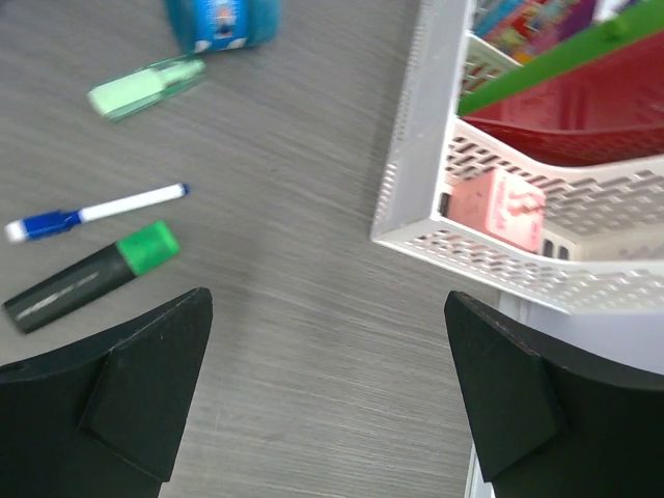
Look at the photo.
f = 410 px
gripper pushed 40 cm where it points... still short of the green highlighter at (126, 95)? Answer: No
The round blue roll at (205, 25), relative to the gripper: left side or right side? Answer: Left
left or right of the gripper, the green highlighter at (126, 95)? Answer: Left
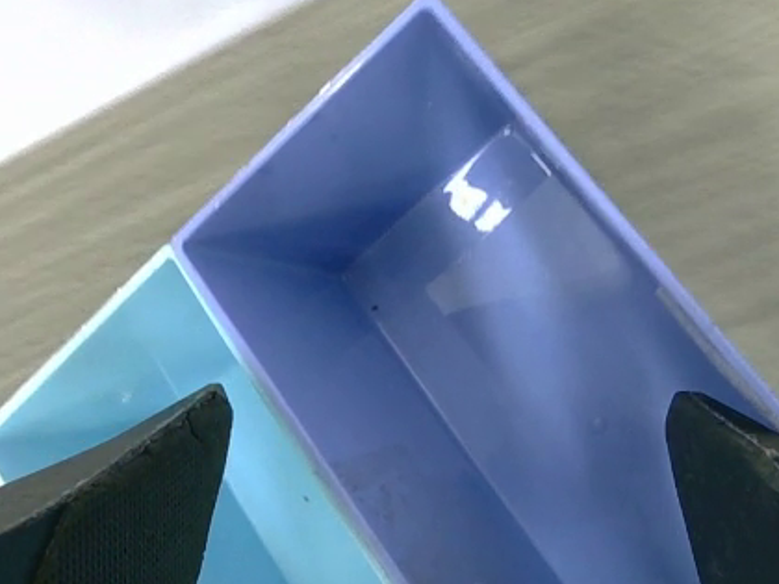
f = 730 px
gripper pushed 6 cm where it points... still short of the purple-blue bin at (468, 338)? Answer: No
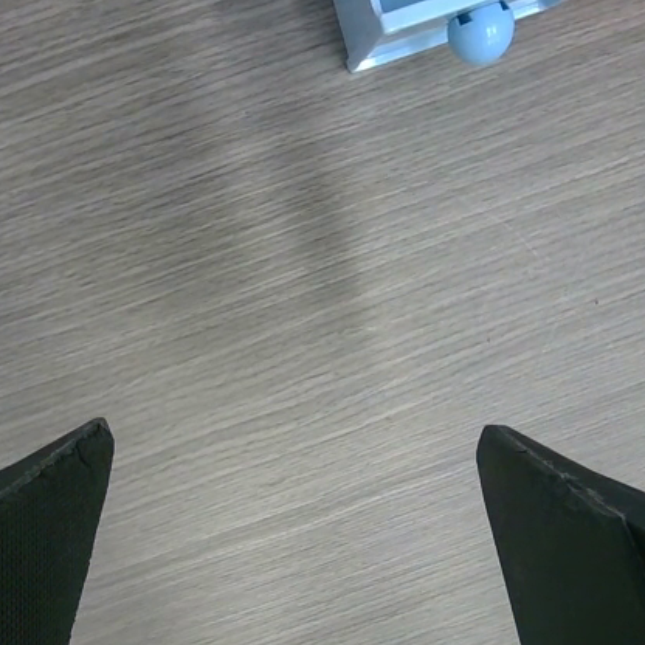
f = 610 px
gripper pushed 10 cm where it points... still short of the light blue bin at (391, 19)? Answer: No
